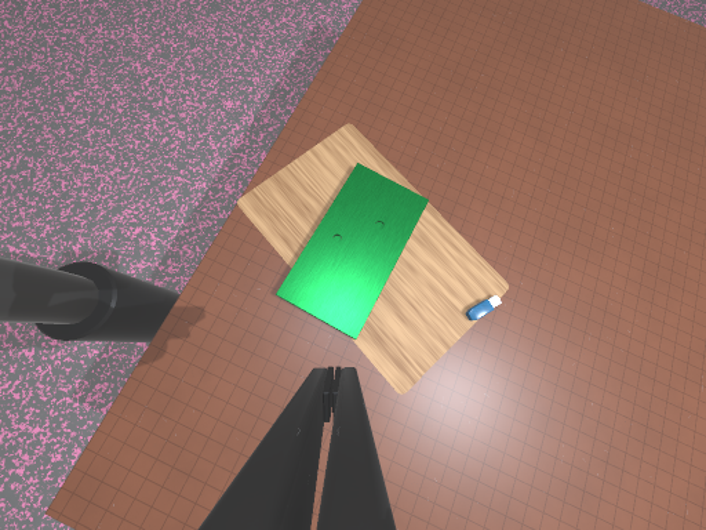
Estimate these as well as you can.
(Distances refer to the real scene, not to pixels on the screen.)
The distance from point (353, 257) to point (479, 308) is 6.6 inches.
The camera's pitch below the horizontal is 75 deg.
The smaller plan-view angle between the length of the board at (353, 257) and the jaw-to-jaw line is 61 deg.
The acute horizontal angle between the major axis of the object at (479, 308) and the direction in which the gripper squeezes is 29 deg.
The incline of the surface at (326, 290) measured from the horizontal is 0 deg.
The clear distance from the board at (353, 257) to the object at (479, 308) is 4.2 inches.
